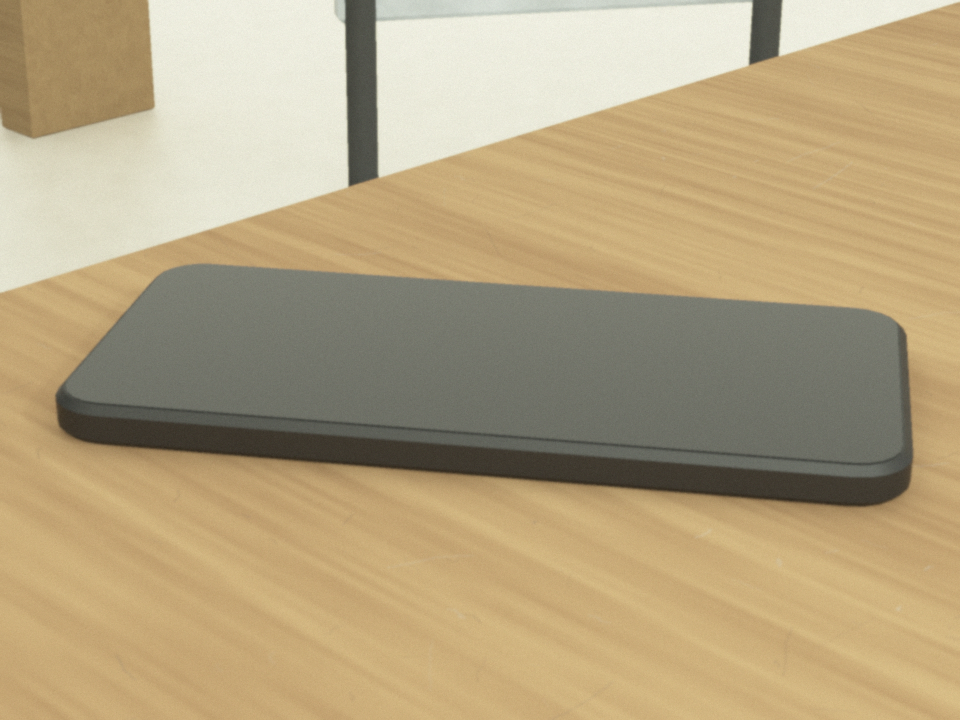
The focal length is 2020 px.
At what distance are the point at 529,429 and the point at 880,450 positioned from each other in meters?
0.061

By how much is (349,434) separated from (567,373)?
46mm

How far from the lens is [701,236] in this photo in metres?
0.473

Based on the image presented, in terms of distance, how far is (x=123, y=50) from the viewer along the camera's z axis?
140.87 inches

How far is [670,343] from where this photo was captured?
15.51 inches

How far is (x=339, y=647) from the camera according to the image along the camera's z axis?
0.307 meters

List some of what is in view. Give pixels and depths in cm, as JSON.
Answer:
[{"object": "phone", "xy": [506, 383], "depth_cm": 37.6}]

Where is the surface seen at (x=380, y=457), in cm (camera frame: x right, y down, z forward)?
(-1.8, 1.7, 36.0)

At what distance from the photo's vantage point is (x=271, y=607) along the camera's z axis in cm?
31.8

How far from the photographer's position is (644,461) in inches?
13.83

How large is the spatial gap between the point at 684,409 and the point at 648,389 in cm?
1.0

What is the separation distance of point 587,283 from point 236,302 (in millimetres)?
81

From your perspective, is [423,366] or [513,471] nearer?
[513,471]

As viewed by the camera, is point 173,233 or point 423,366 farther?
point 173,233

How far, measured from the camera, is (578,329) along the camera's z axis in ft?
1.313

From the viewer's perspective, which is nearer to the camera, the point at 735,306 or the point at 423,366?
the point at 423,366

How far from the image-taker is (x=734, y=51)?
13.311ft

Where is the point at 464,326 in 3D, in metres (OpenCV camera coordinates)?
(-0.003, -0.007, 0.401)
